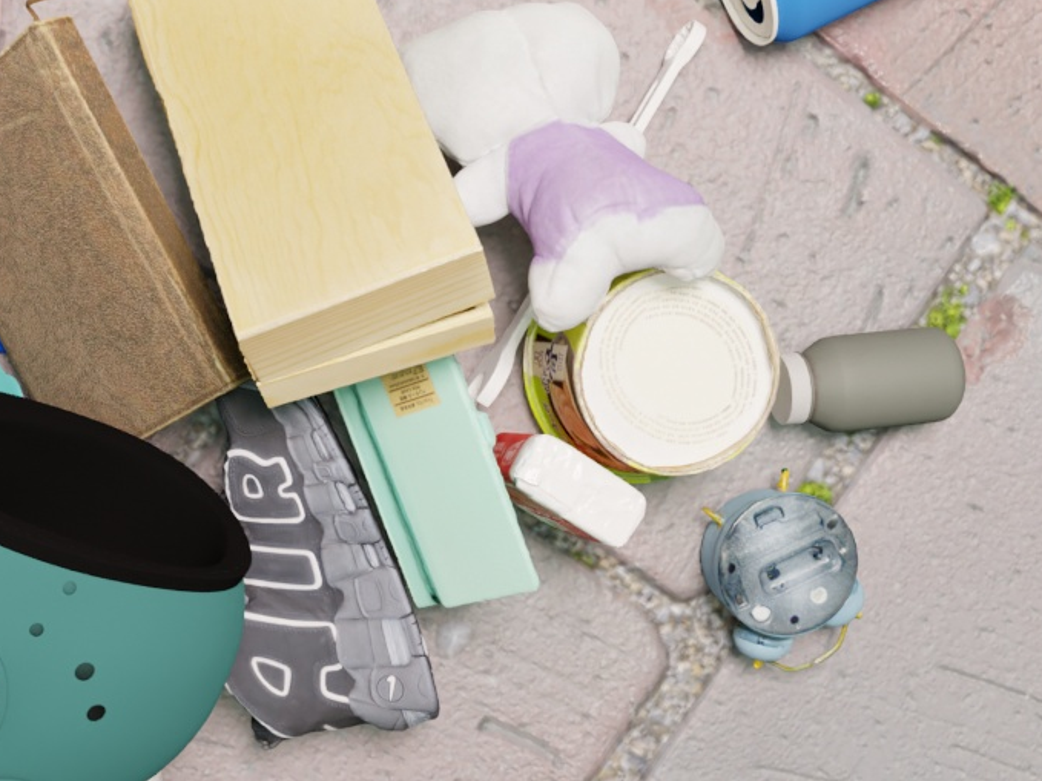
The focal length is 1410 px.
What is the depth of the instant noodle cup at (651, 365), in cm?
82.2
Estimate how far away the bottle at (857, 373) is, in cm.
86.0
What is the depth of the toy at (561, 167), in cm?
77.2
